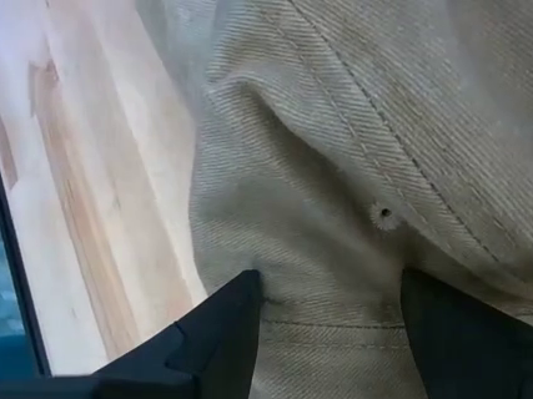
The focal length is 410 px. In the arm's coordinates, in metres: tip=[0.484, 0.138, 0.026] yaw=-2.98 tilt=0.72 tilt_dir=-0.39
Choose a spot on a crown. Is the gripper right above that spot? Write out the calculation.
Crown: pixel (352, 251)
Going straight down, the gripper lands at: (340, 294)
Gap right in the image ≈ 0.004 m
Gap up in the image ≈ 0.012 m
Image right, in the arm's axes = (cos(yaw), sin(yaw)) = (cos(-2.98), sin(-2.98)) = (-0.987, -0.161)
Image up, in the arm's axes = (-sin(yaw), cos(yaw)) = (0.161, -0.987)
Move = gap right · image right + gap up · image up = 0.004 · (-0.987, -0.161) + 0.012 · (0.161, -0.987) = (-0.002, -0.012) m
Goal = tip + move = (0.484, 0.138) + (-0.002, -0.012) = (0.482, 0.126) m
Length of the move = √((-0.002)² + (-0.012)²) = 0.012 m
Lined up (within 0.02 m)? 0.012 < 0.02, so yes
